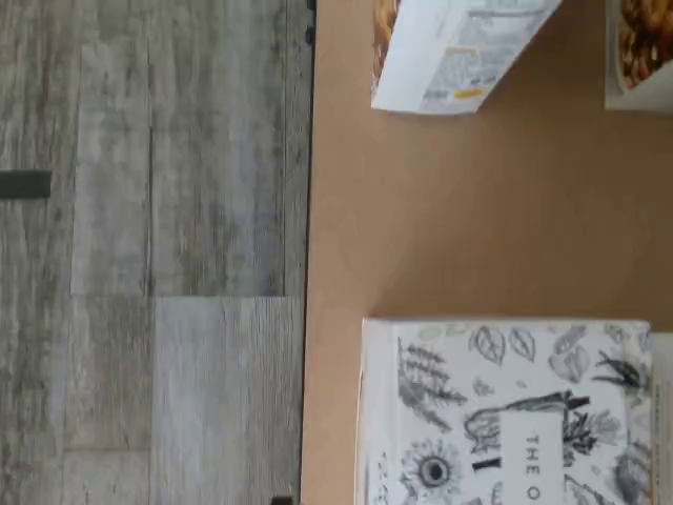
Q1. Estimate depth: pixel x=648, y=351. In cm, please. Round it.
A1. 16 cm

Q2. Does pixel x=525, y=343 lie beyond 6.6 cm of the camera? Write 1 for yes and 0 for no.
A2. 1

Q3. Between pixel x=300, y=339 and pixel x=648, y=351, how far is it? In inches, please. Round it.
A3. 11 in

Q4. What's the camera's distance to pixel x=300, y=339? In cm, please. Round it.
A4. 41 cm

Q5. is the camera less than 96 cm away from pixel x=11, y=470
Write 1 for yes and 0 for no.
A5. 1

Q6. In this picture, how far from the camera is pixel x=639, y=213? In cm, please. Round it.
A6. 35 cm

